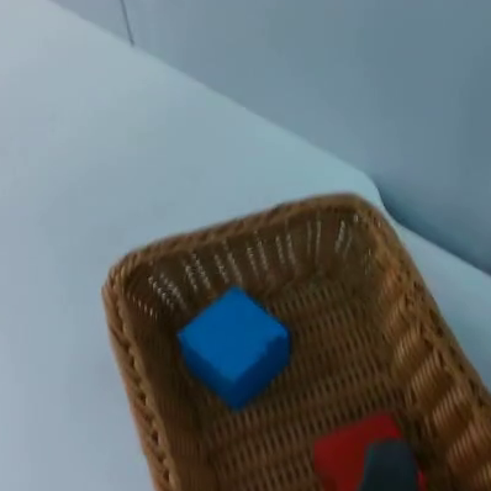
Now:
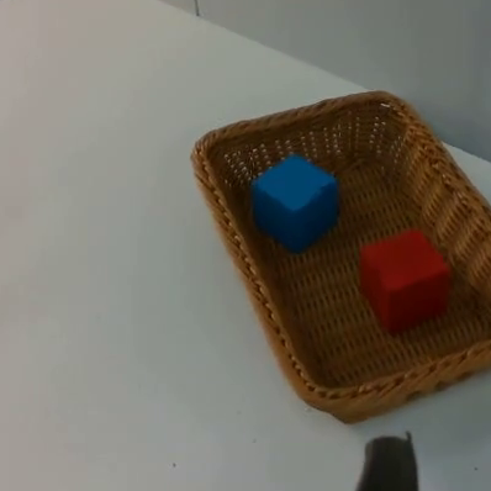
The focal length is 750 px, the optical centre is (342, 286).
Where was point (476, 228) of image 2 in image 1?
[460, 406]
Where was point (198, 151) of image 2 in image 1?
[111, 283]
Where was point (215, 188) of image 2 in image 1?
[130, 343]
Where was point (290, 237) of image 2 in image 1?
[228, 397]
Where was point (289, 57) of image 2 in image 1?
[241, 104]
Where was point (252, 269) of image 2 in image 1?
[171, 478]
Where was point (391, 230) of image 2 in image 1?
[356, 375]
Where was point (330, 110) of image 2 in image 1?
[283, 218]
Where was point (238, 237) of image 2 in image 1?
[156, 423]
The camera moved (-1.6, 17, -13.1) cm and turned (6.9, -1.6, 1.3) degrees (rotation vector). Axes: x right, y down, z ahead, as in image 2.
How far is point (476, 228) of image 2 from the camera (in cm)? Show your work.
Same point in image 1: (460, 406)
Lens distortion: small
Corrected for the turn = (460, 406) rotated by (-6.9, 1.6, -1.3) degrees = (489, 499)
Parallax in y = 499 - 228 = 271 px
Pixels from centre = 499 - 286 = 213 px
Depth = (focal length × move down - pixels from centre × move ahead) / parallax = (750 × 17 - 213 × (-13.1)) / 271 = (12750 - (-2790.3)) / 271 = 15540.3 / 271 = 57.3 cm
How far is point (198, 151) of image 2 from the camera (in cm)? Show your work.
Same point in image 1: (111, 283)
Lens distortion: small
Corrected for the turn = (111, 283) rotated by (-6.9, 1.6, -1.3) degrees = (133, 378)
Parallax in y = 378 - 151 = 227 px
Pixels from centre = 378 - 286 = 92 px
Depth = (focal length × move down - pixels from centre × move ahead) / parallax = (750 × 17 - 92 × (-13.1)) / 227 = (12750 - (-1205.2)) / 227 = 13955.2 / 227 = 61.5 cm
